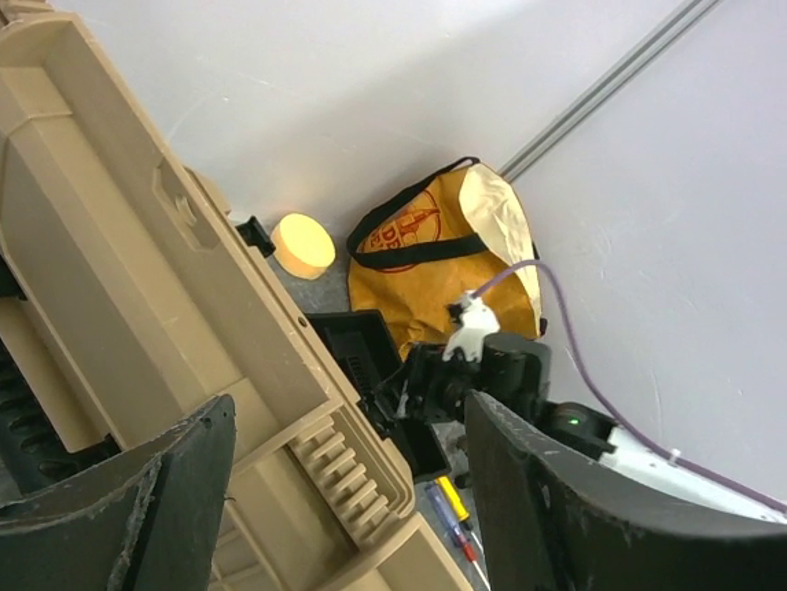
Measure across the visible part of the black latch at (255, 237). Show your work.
Actual size ≈ 4.8 cm
Edge pixels: (246, 223), (268, 256)
Apparent size = √((268 - 246)² + (256 - 223)²) = 40 px
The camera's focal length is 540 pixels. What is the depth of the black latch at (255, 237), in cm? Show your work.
Distance from the camera = focal length × actual size / apparent size = 540 × 4.8 / 40 = 64.8 cm
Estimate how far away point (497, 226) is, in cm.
87.1
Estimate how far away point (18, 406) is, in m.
0.248
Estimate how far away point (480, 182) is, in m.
0.882
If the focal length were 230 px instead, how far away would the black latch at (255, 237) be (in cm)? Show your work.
Distance from the camera = focal length × actual size / apparent size = 230 × 4.8 / 40 = 27.6 cm
